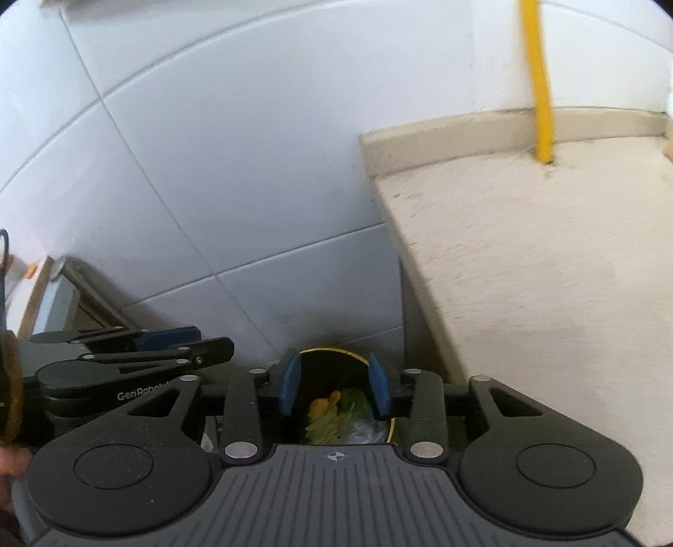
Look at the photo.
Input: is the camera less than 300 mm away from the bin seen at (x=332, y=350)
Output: No
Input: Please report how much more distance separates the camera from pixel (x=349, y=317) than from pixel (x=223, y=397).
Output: Roughly 399 mm
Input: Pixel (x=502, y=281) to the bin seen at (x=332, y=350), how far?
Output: Roughly 330 mm
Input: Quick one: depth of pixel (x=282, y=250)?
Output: Roughly 357 mm
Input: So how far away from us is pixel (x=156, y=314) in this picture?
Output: Roughly 394 mm
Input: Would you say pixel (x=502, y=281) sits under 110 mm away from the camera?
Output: No
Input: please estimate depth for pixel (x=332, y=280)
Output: Roughly 413 mm
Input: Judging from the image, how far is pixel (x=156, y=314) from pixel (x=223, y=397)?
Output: Roughly 382 mm
